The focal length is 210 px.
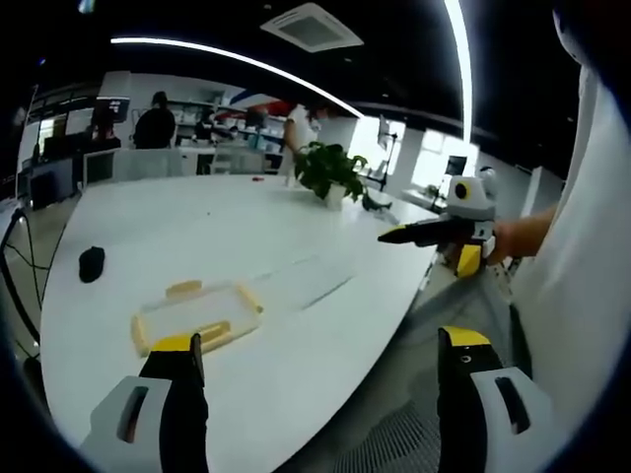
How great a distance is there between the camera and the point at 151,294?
0.247m

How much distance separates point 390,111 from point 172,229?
5.954 meters

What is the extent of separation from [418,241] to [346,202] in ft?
2.930

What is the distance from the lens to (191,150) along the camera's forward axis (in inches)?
99.49

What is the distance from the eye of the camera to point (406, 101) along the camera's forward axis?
3.992m

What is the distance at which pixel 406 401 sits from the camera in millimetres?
194

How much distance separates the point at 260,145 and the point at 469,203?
14.608ft

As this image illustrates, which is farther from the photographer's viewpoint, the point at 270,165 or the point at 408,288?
the point at 270,165

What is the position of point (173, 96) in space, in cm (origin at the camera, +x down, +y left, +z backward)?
(-320.2, 334.9, -301.4)

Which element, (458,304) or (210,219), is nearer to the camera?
(458,304)

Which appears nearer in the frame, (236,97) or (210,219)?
(210,219)

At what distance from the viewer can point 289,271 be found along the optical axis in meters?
0.428

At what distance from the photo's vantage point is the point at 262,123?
160.02 inches

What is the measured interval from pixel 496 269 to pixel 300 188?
414.4cm

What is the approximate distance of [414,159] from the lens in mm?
4821

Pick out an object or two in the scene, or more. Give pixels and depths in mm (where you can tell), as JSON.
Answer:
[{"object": "clear plastic container", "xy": [198, 315]}, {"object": "potted plant", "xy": [328, 172], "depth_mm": 880}, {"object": "white table", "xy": [228, 217], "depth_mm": 601}]

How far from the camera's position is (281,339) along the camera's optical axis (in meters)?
0.265

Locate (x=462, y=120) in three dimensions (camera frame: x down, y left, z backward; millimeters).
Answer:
(-2760, -3367, -3528)
